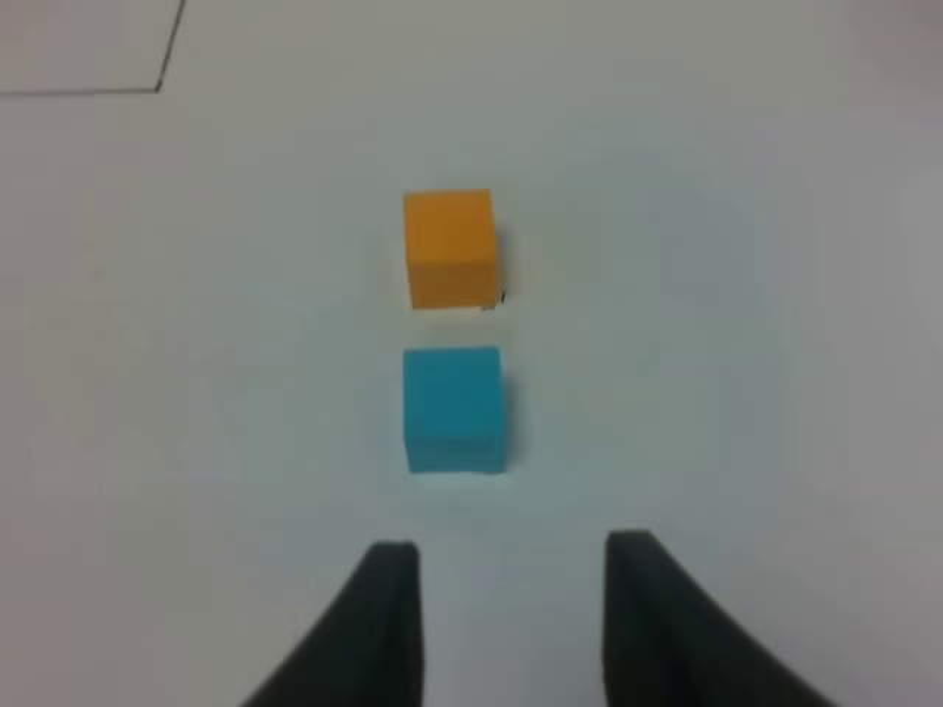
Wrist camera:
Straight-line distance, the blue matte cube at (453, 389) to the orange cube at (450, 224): 8.5 cm.
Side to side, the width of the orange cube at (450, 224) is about 4.0 cm.
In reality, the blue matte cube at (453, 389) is 4.0 cm wide.
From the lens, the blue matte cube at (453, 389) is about 36.3 cm away.
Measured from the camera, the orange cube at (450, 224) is 40.6 cm away.
